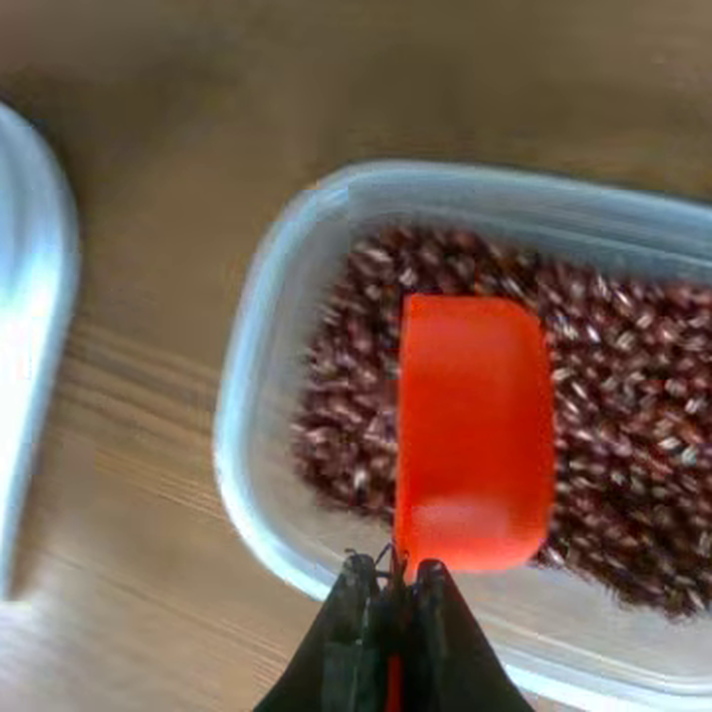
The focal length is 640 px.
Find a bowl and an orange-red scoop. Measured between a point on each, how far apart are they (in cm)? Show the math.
Bowl: at (594, 653), depth ≈ 15.7 cm
Orange-red scoop: at (475, 382), depth ≈ 11.0 cm
Offset across the image ≈ 7.7 cm
Depth offset = 15.7 − 11.0 = 4.7 cm
Straight-line distance = √(offset across the image² + depth offset²) = √(7.7² + 4.7²) = 9.0 cm
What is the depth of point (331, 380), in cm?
18.9
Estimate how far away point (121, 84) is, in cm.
28.4
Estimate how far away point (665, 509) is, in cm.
16.9
